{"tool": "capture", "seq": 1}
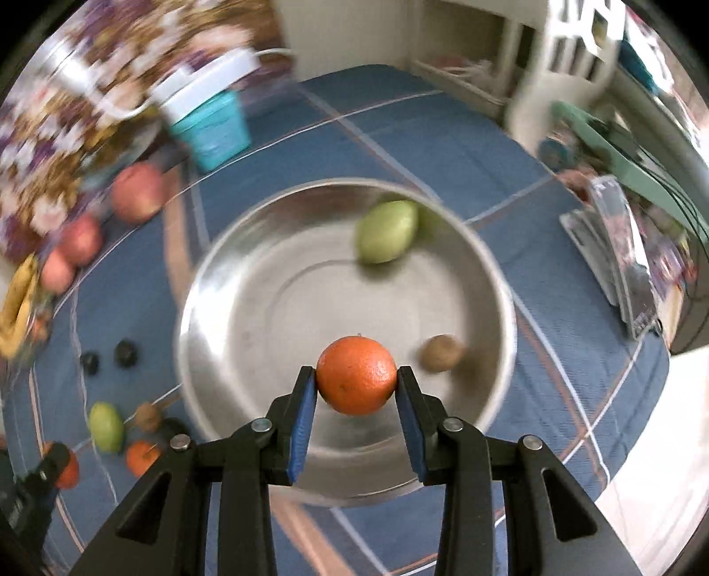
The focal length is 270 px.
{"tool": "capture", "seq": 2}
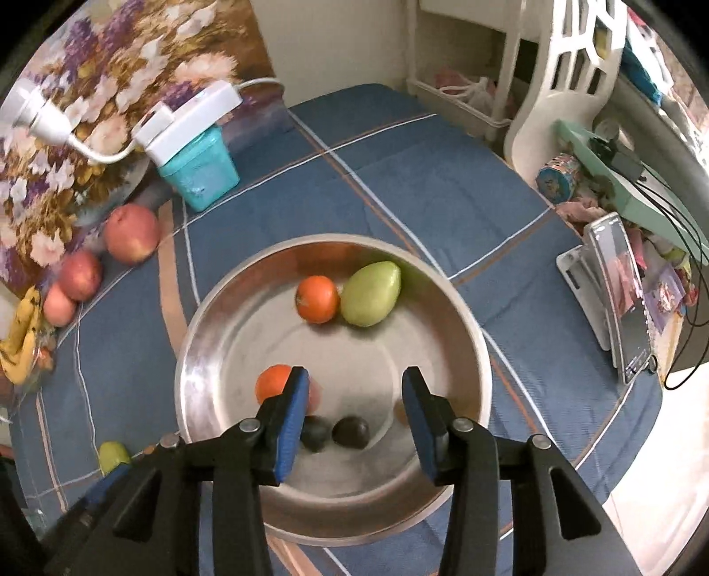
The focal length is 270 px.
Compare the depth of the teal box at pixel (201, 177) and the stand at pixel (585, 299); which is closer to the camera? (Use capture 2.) The nearer one is the stand.
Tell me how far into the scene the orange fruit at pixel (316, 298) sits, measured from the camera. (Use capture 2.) Its depth is about 0.194m.
